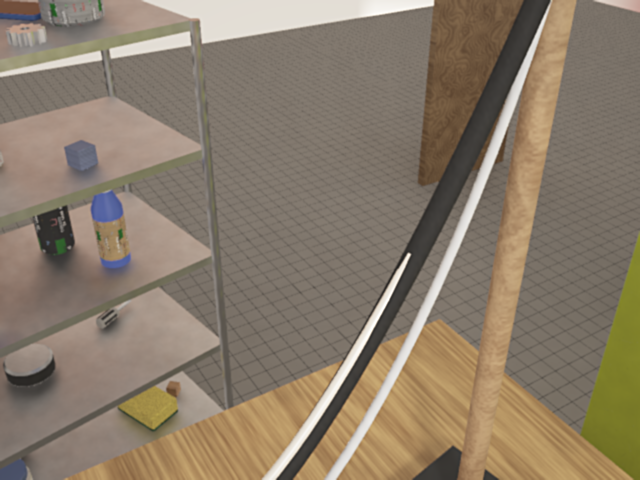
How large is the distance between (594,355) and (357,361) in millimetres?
1812

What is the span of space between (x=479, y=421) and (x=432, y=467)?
0.385ft

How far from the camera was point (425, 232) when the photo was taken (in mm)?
328

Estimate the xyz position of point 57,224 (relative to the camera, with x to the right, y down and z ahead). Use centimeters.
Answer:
(-45.4, -2.7, 120.2)

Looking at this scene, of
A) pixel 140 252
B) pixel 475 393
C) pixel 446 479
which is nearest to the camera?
pixel 475 393

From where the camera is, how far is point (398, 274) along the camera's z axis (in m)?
0.331

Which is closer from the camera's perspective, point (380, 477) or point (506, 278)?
point (506, 278)

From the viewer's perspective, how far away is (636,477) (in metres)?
1.051

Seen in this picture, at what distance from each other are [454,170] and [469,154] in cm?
1.0

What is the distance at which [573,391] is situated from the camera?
1.838 meters

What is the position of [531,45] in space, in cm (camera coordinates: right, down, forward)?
(9.9, -9.1, 32.7)

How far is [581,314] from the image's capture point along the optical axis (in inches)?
83.19

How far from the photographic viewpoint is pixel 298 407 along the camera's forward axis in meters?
0.642

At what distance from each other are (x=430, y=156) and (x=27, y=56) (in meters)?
2.035

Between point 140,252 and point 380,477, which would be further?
point 140,252

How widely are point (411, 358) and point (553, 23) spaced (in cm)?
43.3

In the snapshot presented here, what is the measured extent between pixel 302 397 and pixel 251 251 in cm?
176.5

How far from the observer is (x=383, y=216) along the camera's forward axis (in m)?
2.605

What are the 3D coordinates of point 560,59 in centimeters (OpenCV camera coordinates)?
(11.6, -8.7, 33.6)

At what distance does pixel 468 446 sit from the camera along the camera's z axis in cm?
48.6

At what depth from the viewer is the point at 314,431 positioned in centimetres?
33.0

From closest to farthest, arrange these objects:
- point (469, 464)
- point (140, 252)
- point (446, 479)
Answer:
point (469, 464), point (446, 479), point (140, 252)
